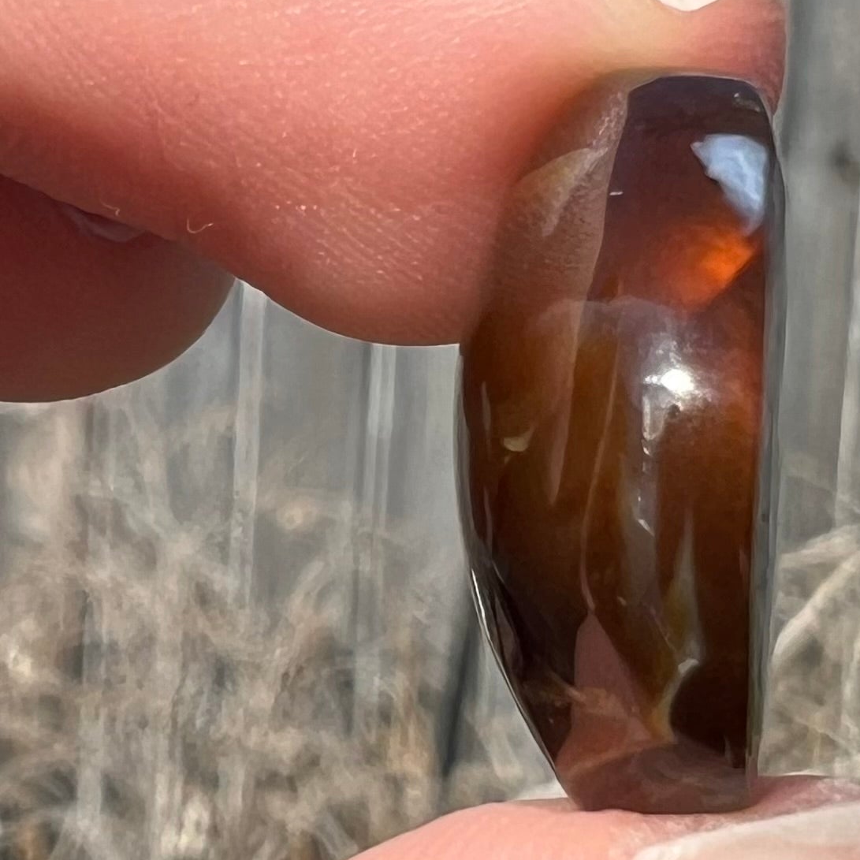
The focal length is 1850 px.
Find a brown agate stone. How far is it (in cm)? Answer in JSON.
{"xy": [634, 444], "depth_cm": 5.5}
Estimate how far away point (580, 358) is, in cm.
5.6
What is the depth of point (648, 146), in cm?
5.7
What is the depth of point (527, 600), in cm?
5.7
